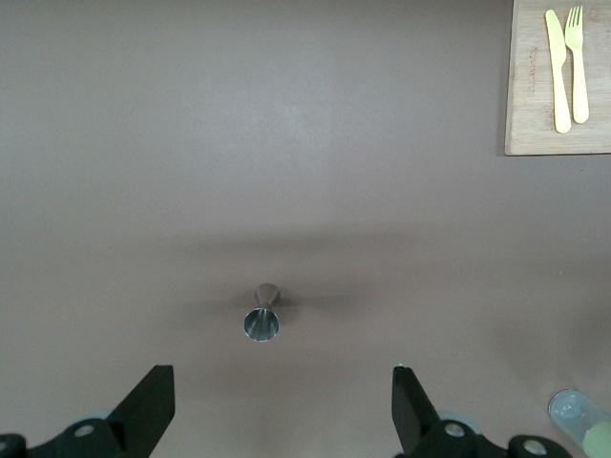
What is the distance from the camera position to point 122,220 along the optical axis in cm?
56.6

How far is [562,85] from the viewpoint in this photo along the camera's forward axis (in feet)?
1.75

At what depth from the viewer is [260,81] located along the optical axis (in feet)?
1.76

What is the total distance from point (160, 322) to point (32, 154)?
31.7 cm

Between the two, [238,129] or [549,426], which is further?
[549,426]

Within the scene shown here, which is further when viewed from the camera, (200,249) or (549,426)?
(549,426)

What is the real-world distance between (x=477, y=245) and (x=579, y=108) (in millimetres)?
246

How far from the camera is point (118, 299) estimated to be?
589 millimetres

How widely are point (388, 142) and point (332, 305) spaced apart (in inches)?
10.78

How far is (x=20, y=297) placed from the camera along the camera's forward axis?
1.905ft

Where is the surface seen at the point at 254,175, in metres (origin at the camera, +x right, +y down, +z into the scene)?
(-0.083, -0.088, 0.562)

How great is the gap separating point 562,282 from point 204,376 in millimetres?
622

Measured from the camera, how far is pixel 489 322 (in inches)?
24.56

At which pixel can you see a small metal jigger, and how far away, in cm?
(263,315), 49.3 cm

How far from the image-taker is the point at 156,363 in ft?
2.01

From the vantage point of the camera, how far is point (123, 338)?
602 millimetres

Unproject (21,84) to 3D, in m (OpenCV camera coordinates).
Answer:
(-0.410, -0.212, 0.522)

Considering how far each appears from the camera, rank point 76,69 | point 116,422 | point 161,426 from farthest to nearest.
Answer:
point 76,69 → point 161,426 → point 116,422
